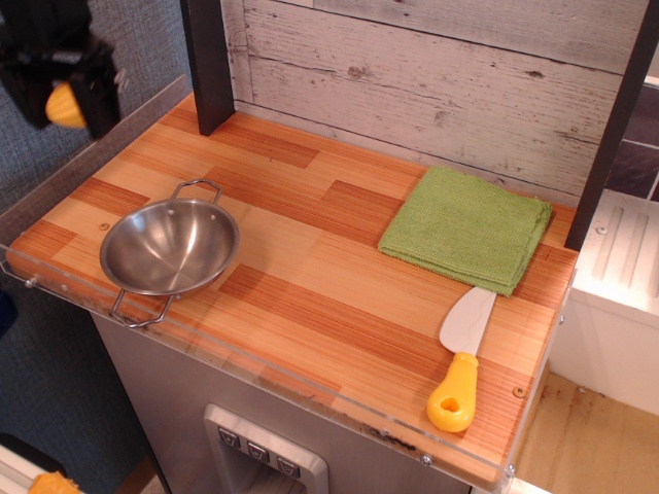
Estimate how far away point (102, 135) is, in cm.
40.9
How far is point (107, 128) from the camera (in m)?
0.42
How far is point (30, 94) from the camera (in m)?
0.41
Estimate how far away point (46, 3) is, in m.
0.36
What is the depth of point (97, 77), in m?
0.38
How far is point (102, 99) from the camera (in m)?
0.41
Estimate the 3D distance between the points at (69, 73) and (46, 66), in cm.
1.8
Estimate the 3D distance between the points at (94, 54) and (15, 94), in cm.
8.1
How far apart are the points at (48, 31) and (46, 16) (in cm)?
0.8
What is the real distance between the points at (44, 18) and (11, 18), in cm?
1.9
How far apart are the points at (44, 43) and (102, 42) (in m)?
0.03
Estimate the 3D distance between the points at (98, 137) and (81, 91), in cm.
3.7
